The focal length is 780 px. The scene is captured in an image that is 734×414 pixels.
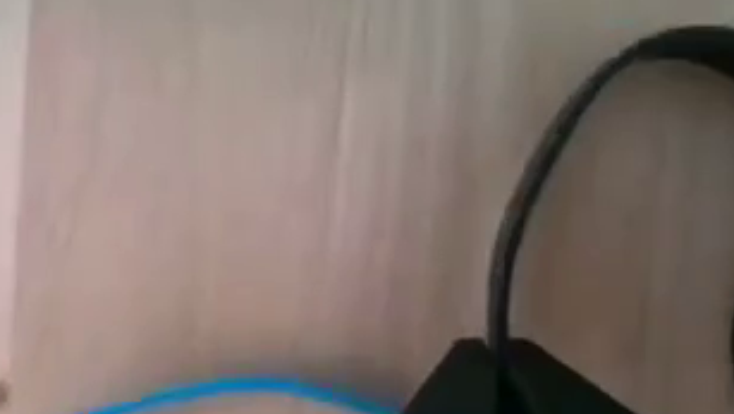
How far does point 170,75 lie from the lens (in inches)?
4.59

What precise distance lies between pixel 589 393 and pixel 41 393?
0.276 ft

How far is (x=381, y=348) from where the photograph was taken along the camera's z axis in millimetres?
115

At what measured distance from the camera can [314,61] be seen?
11.4cm

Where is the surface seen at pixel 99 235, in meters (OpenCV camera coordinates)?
(-0.040, 0.004, 0.119)

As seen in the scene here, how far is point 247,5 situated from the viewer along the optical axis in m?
0.115

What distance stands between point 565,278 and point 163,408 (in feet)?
0.210

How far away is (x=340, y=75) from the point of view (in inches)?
4.48

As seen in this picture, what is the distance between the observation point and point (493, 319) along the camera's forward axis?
109mm

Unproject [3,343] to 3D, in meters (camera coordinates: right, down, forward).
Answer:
(-0.056, 0.021, 0.122)

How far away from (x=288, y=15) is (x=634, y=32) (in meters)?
0.050

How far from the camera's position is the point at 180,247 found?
118 mm

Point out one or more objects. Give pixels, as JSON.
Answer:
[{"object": "black rubber band", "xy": [711, 63]}]

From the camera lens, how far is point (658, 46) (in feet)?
0.343
